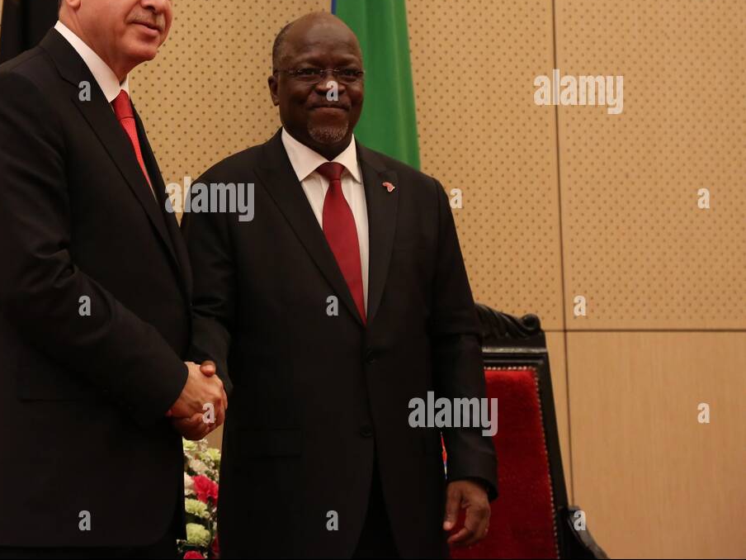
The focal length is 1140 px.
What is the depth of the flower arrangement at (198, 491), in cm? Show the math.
Edge pixels: (202, 440), (199, 558)
True span ≈ 30.1 cm
Span in pixels = √((202 − 199)² + (558 − 440)²) = 118 px
Depth = focal length × true span / span in pixels = 1140 × 30.1 / 118 = 290.8 cm
